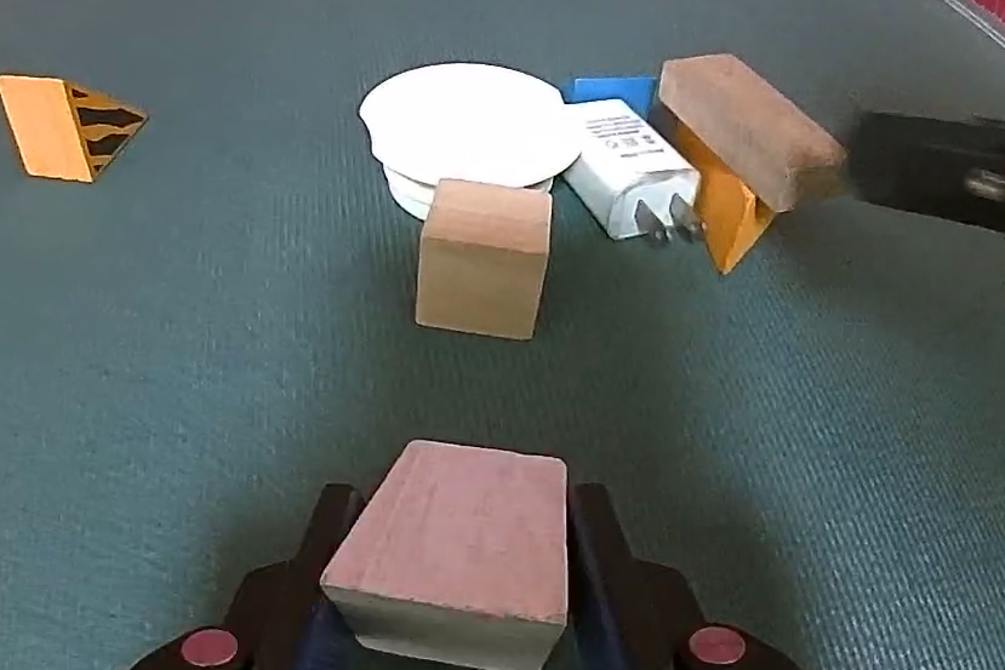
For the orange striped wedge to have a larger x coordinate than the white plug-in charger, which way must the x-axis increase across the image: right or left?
left
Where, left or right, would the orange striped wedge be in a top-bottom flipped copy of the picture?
left
